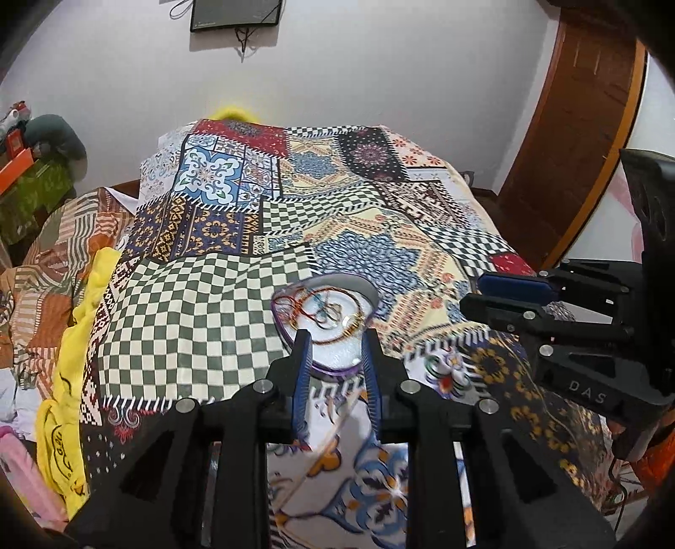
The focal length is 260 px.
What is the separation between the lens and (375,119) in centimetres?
129.3

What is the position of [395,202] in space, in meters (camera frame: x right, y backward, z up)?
(0.102, -0.442, 0.124)

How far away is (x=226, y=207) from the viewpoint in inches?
15.82

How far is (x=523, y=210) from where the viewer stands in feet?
5.353

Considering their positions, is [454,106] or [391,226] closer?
[391,226]

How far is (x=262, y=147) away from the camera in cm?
55.2

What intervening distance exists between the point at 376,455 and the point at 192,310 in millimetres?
219

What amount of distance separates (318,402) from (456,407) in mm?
166

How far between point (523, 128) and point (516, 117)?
0.110 m

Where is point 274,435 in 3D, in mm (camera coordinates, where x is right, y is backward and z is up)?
(-19, -65, -49)

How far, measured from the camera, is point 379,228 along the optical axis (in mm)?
358

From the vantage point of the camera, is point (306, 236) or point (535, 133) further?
point (535, 133)

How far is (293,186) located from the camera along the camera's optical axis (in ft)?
1.662

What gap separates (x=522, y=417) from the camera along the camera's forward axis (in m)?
0.161

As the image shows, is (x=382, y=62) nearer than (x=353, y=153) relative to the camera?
No

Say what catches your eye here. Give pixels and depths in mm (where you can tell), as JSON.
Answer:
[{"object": "purple heart-shaped box", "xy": [333, 352], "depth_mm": 211}, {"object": "wooden door", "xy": [582, 126]}, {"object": "yellow cloth", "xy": [80, 338]}]

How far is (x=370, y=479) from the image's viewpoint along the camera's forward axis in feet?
0.456

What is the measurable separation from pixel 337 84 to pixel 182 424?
144.4 centimetres
